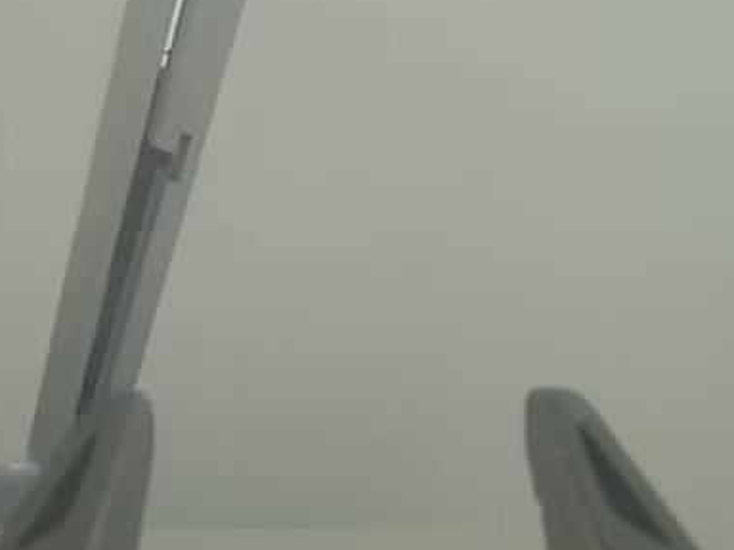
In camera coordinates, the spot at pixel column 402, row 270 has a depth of 745 mm.
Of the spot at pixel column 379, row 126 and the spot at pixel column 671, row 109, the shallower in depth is the spot at pixel column 379, row 126.
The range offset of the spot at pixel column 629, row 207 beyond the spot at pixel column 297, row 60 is 174 mm.
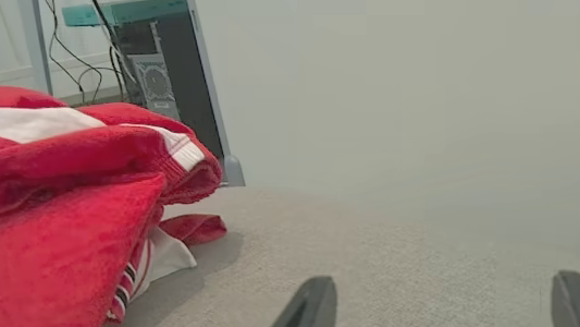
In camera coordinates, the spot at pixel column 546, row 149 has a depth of 581 mm.
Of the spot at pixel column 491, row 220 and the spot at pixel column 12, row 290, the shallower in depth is the spot at pixel column 12, row 290.
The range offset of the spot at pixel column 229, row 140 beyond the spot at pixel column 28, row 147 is 712 mm.
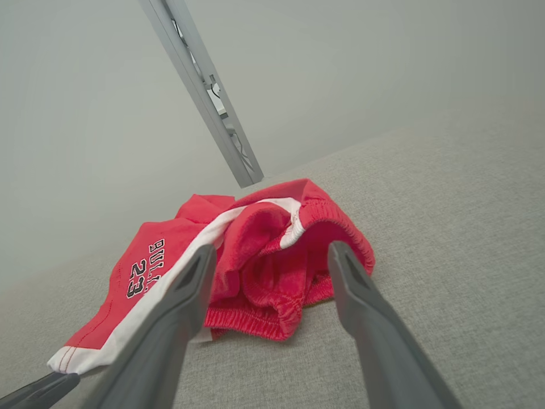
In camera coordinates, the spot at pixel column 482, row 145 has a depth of 267 mm.
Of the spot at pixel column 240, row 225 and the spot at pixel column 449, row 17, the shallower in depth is the spot at pixel column 240, row 225.
